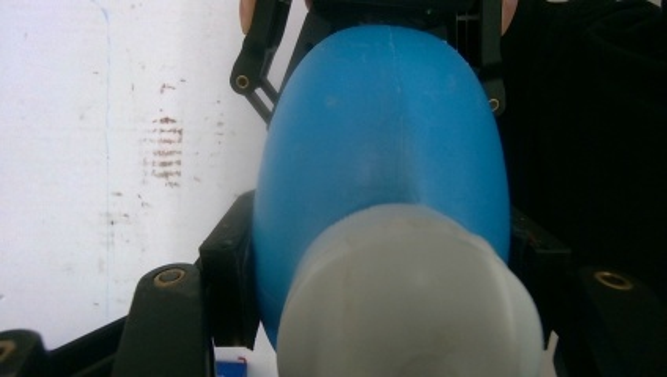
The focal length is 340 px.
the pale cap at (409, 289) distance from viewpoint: 4.7 cm.
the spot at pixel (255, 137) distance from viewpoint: 35.8 cm.
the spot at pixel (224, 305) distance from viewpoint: 7.4 cm.
